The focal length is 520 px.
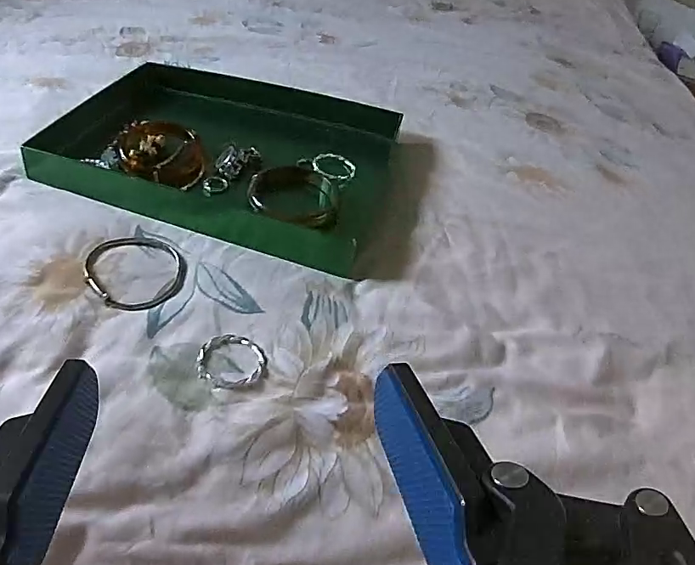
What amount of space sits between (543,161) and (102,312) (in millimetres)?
465

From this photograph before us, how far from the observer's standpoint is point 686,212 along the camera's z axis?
521 millimetres

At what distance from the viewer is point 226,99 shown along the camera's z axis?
53.9 centimetres

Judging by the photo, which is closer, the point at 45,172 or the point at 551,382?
the point at 551,382

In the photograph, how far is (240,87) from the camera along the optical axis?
0.528m

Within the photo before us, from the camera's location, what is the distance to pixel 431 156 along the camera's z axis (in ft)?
1.672

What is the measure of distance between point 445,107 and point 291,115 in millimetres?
197

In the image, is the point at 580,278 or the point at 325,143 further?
the point at 325,143

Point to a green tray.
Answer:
(174, 210)

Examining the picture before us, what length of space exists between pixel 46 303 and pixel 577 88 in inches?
31.92

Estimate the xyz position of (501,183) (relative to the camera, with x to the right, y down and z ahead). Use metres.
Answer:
(0.152, -0.091, 0.489)

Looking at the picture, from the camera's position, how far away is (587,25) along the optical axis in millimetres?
1145

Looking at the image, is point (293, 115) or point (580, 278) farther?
point (293, 115)

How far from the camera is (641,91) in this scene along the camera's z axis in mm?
845

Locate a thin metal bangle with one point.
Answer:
(133, 275)

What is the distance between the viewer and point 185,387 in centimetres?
28.3

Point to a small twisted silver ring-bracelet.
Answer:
[231, 363]

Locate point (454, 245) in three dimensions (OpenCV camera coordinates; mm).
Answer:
(85, -28, 410)

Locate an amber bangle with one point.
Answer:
(161, 155)

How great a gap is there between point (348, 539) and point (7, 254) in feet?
0.998

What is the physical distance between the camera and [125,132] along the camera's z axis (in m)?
0.435
